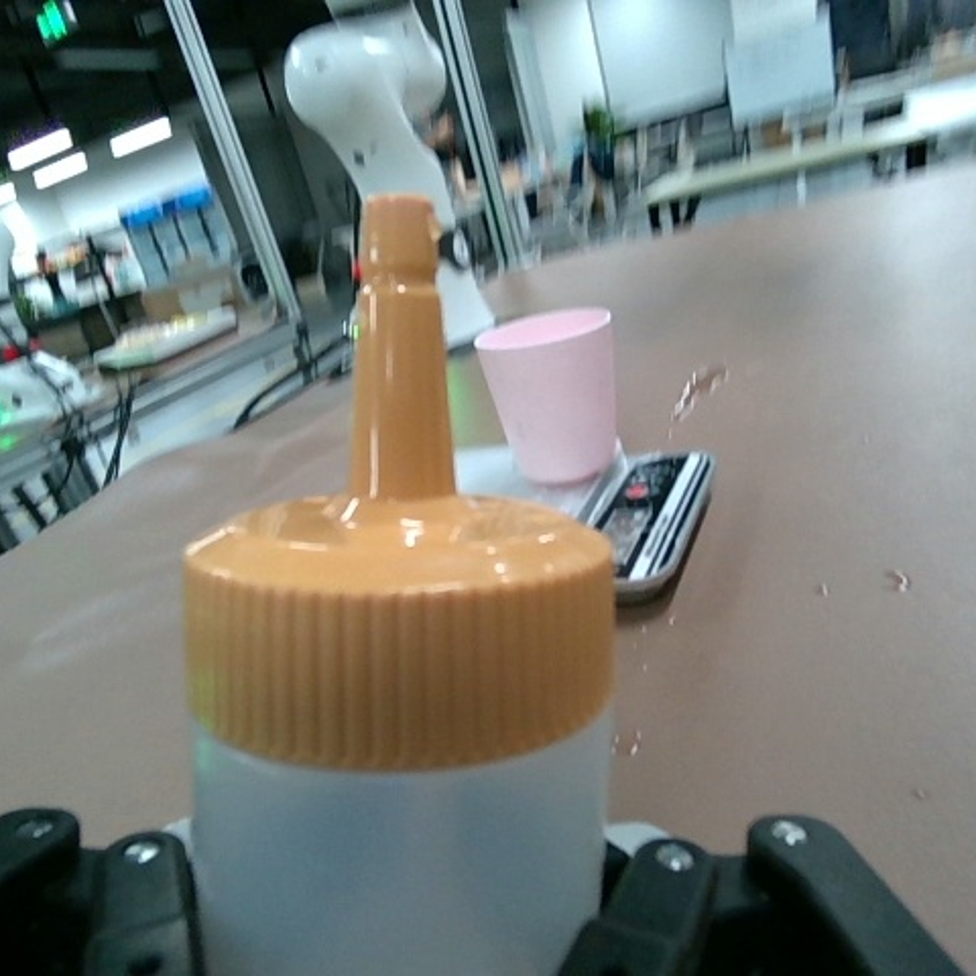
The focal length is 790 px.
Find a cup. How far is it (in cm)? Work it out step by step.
Location: (550, 364)
Edge pixels: (496, 410), (613, 386)
Size in pixels = √((613 - 496)² + (410 - 386)²) = 119 px
True size ≈ 6.4 cm
Depth = focal length · true size / size in pixels = 790 · 6.4 / 119 = 42.5 cm
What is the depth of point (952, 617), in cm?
30.8
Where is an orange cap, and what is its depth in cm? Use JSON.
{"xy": [401, 621], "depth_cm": 8.0}
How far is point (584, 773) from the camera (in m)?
0.09
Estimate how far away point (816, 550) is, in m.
0.38
